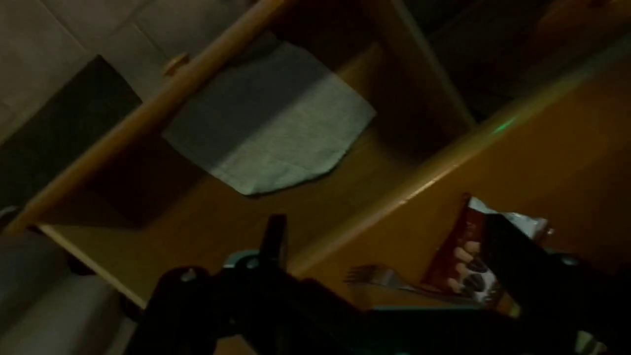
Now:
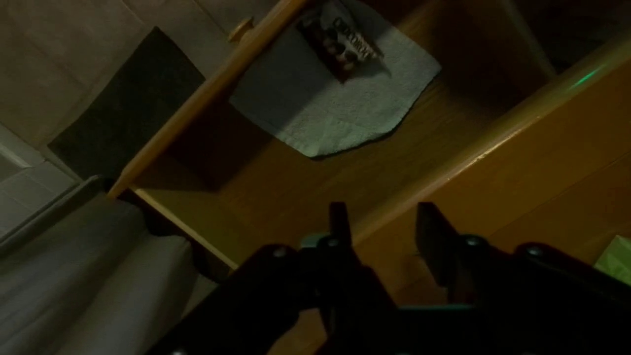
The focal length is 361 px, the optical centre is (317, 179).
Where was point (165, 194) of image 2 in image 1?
[78, 230]
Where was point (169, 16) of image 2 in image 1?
[114, 45]
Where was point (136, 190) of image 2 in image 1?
[41, 226]
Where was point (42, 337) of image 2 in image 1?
out of view
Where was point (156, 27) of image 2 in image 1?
[98, 56]
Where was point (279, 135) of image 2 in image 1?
[213, 171]
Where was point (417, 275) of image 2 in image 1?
hidden
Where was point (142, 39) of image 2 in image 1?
[83, 66]
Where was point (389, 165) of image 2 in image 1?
[327, 207]
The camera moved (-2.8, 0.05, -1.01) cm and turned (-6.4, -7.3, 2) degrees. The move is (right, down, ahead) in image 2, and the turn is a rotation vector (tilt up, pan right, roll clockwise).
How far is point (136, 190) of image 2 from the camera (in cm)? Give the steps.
Same point in image 1: (41, 226)
Lens distortion: small
Without the rotation = (41, 226) rotated by (6.4, 7.3, -2) degrees = (111, 191)
Shift in x = 111 − 136 = -25 px
Pixels from centre = 111 − 317 = -206 px
Depth = (focal length × move right − pixels from centre × move ahead) ÷ shift = (361 × (-2.8) − (-206) × (-1.01)) ÷ (-25) = (-1010.8 − 208.06) ÷ (-25) = -1218.86 ÷ (-25) = 48.8 cm
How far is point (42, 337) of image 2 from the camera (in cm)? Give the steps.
Same point in image 1: out of view, so can't triangulate
Depth by eye ≈ 78.8 cm
